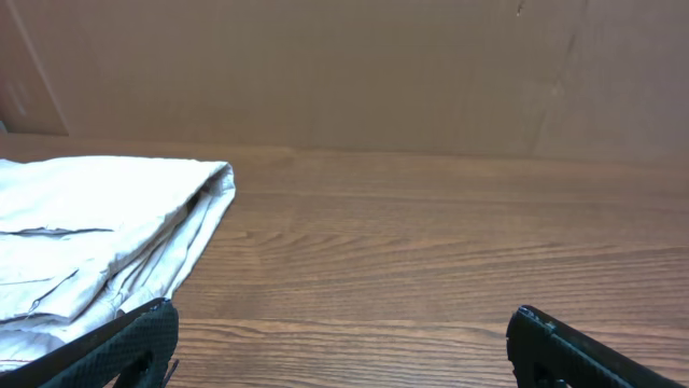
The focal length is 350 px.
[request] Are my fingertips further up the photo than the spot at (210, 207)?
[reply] no
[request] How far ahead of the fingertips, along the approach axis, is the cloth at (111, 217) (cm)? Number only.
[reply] 21.7
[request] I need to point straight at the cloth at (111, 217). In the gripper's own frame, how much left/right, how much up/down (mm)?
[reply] left: 224 and down: 93
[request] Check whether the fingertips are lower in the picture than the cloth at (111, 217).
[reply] yes
